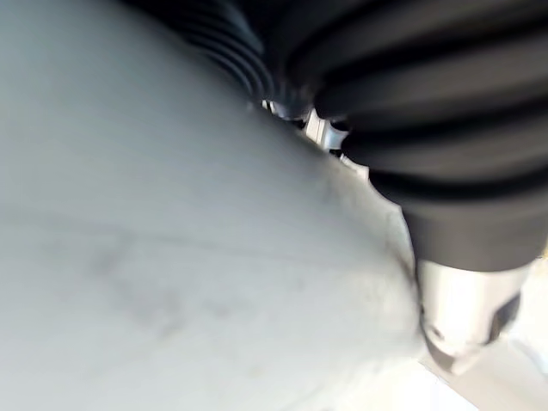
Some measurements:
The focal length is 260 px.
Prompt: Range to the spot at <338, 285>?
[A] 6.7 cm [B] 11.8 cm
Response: [A] 6.7 cm

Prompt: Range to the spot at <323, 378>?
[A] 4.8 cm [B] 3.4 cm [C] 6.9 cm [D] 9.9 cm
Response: [C] 6.9 cm

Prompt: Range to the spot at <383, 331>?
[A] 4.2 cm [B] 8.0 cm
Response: [B] 8.0 cm

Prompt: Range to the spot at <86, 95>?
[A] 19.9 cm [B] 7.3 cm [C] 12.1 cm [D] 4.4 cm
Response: [D] 4.4 cm

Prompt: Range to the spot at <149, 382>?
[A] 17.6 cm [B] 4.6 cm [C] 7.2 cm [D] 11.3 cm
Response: [B] 4.6 cm

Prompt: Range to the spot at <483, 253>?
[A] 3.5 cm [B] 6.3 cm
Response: [B] 6.3 cm

